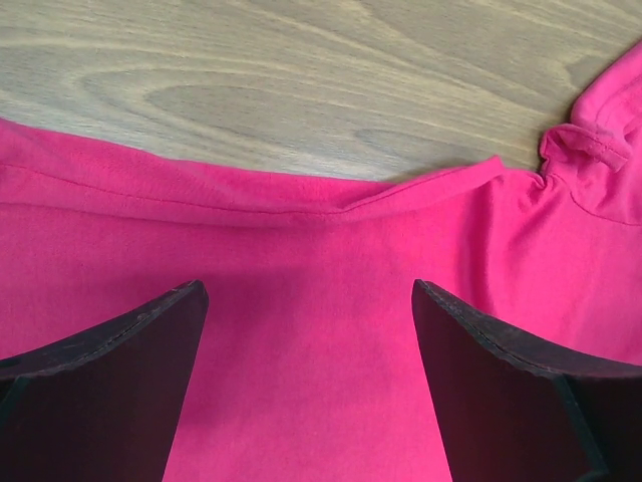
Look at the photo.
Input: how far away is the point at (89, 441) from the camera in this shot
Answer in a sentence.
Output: The point at (89, 441) lies at roughly 7.7 centimeters from the camera.
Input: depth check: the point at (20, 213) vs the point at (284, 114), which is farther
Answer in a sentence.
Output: Between the point at (20, 213) and the point at (284, 114), the one lying at greater depth is the point at (284, 114).
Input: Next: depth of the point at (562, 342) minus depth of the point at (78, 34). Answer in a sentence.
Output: Seen from the camera, the point at (562, 342) lies further off than the point at (78, 34) by about 11.3 centimeters.
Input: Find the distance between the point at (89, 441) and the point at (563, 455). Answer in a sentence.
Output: The estimated distance from the point at (563, 455) to the point at (89, 441) is 8.7 centimeters.
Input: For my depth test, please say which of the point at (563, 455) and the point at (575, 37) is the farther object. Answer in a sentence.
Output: Of the pair the point at (563, 455) and the point at (575, 37), the one farther out is the point at (575, 37).
